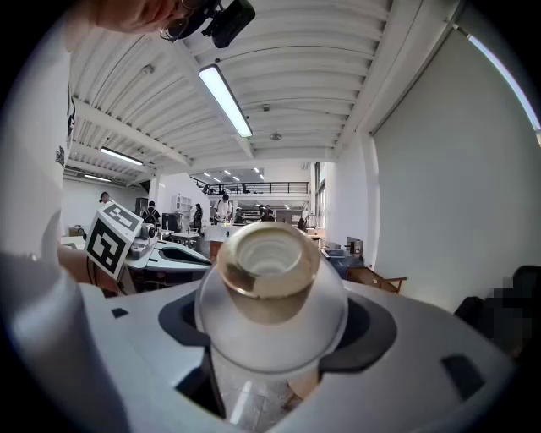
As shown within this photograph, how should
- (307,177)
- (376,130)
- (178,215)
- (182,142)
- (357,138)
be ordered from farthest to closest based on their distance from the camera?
1. (307,177)
2. (178,215)
3. (182,142)
4. (357,138)
5. (376,130)

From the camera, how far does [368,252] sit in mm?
1457

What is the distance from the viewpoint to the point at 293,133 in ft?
7.377

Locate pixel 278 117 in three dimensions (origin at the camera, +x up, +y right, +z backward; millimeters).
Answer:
(1650, 95, -1859)

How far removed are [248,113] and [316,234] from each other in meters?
3.922

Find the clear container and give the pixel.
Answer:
(271, 296)

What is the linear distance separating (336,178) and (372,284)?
99.55 inches

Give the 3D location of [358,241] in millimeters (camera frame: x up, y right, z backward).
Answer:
(-359, 1194, -1574)

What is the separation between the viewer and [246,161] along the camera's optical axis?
9.837 ft

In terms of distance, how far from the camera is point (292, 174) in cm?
622.1

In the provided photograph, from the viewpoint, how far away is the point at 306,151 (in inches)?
107.76

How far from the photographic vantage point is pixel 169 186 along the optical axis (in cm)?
413.8

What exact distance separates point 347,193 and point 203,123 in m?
2.996

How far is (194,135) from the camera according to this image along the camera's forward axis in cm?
218.7

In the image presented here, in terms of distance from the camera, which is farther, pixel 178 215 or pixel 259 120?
pixel 178 215

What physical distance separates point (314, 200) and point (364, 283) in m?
5.423

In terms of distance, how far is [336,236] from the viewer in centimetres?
280.3

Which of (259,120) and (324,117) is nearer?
(324,117)
